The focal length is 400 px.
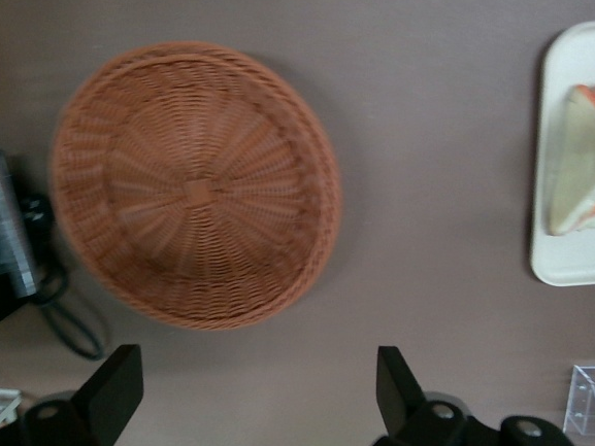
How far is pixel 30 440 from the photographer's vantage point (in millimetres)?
94

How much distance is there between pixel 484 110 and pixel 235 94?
0.25 metres

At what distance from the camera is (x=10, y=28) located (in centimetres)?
41.0

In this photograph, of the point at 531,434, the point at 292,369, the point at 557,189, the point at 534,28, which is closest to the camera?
the point at 531,434

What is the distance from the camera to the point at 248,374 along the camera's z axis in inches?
20.65

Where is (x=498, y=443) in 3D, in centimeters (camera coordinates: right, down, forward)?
(4.9, 5.4, 9.8)

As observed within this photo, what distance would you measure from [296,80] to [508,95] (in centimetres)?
21.1

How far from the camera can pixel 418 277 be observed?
0.46m

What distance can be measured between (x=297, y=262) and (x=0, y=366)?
0.46 m

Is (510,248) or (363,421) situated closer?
(510,248)

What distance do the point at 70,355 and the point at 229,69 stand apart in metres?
0.44

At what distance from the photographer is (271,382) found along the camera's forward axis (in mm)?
526

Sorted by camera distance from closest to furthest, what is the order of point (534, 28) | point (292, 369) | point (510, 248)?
point (534, 28)
point (510, 248)
point (292, 369)

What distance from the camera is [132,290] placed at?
446 mm

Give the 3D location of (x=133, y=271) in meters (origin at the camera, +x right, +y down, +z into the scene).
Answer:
(-0.189, 0.056, 0.458)

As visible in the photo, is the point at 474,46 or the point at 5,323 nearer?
the point at 474,46

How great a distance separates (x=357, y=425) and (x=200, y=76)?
1.561 feet

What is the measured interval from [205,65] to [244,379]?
1.275 ft

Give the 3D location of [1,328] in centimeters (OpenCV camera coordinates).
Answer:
(-39.8, 14.2, 53.0)

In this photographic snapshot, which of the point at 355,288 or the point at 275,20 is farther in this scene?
the point at 355,288

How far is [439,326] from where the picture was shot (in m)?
0.48

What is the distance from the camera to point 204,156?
0.43 meters

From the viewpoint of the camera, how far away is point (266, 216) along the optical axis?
44.3 cm
